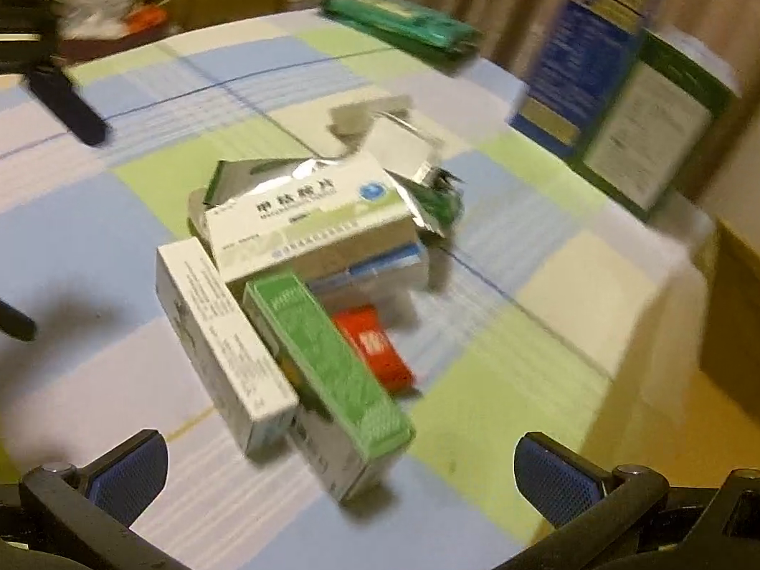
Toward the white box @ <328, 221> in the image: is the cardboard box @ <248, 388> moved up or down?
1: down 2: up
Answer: 2
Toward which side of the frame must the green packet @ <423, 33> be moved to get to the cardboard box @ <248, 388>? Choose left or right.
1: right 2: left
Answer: 2
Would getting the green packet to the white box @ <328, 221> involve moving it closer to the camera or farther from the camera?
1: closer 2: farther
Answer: 1
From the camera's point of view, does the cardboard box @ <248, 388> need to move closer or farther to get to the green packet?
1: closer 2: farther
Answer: 2
